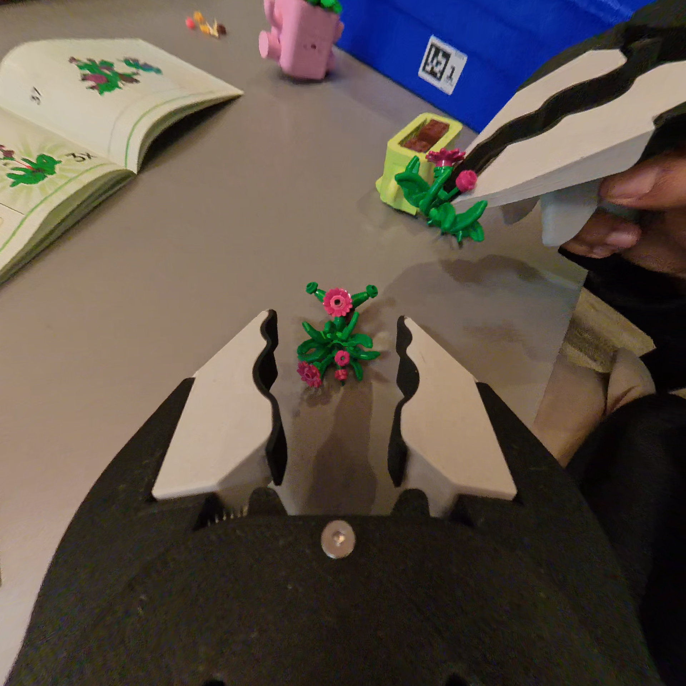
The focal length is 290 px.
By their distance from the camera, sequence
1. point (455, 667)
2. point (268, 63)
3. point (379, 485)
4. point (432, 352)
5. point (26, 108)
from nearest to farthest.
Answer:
point (455, 667)
point (432, 352)
point (379, 485)
point (26, 108)
point (268, 63)

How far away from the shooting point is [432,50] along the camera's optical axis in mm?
271

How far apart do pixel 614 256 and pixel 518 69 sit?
0.190m

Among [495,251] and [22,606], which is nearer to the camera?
[22,606]

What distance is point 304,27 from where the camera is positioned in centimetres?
23.6

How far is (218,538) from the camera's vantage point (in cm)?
5.0

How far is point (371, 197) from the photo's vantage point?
0.234 m

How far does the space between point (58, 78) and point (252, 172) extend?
0.421ft

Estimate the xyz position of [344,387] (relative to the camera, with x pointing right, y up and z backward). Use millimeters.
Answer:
(1, -26, -168)

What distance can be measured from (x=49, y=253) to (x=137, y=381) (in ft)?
0.309

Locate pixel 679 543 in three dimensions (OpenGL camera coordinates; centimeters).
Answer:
(15.9, -9.5, -13.6)

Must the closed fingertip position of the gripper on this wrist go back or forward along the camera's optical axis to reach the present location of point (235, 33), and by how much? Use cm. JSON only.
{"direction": "forward", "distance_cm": 13.3}

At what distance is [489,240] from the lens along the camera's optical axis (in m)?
0.242

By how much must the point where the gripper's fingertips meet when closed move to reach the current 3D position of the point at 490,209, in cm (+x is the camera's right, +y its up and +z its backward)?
(13.2, 10.5, -10.5)

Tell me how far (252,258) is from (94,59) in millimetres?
188

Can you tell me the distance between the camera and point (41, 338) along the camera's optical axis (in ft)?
0.477

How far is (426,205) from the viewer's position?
0.366ft

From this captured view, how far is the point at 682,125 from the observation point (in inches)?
3.77

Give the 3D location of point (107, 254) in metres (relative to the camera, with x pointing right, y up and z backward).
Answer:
(-0.139, 0.052, -0.170)

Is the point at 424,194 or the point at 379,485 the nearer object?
the point at 424,194

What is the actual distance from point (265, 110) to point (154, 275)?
0.608 feet

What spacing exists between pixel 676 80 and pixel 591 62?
40mm

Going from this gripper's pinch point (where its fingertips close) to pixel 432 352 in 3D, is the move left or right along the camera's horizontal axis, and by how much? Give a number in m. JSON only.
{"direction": "right", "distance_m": 0.033}

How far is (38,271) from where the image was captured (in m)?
0.158

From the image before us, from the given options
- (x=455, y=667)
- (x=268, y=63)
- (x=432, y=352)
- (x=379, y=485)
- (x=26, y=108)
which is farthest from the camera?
(x=268, y=63)

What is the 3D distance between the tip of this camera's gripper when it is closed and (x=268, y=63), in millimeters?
293

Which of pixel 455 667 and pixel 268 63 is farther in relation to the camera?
pixel 268 63
